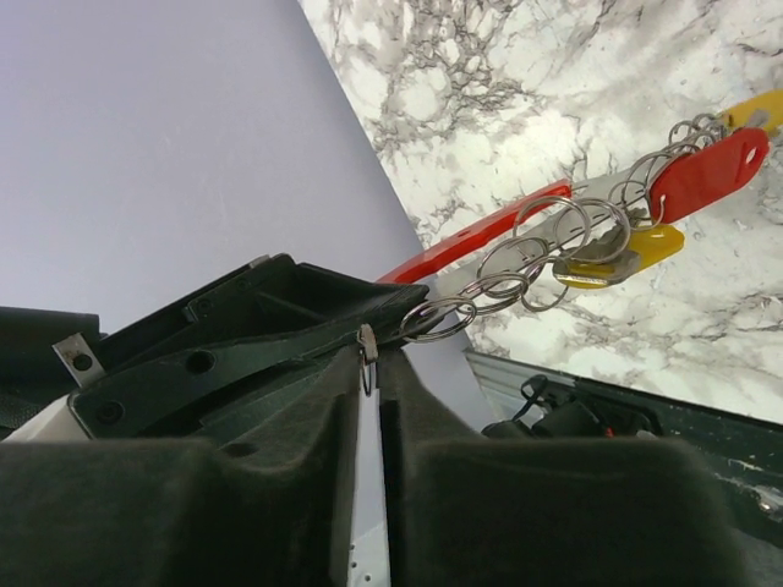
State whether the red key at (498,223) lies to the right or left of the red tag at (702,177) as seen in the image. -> left
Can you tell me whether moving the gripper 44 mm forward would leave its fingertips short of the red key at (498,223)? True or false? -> true
